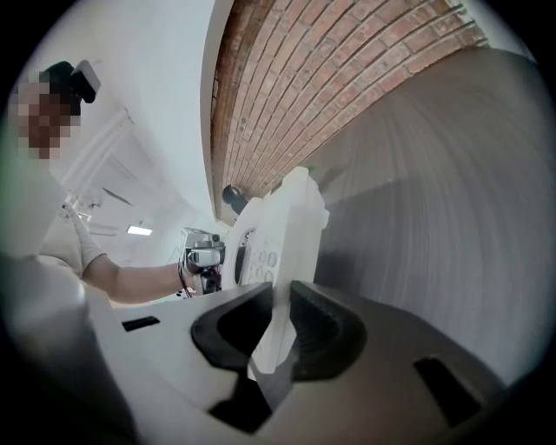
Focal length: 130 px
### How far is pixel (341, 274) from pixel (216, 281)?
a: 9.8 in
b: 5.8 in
a: 9.8 in

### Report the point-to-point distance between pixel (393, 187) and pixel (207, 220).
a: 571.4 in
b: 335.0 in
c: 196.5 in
c: 196.5 in

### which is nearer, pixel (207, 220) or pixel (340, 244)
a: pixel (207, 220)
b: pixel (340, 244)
b: pixel (340, 244)

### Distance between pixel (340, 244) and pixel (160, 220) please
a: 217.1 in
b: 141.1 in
a: 217.1 in

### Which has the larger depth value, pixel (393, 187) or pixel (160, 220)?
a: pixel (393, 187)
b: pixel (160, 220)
b: pixel (160, 220)

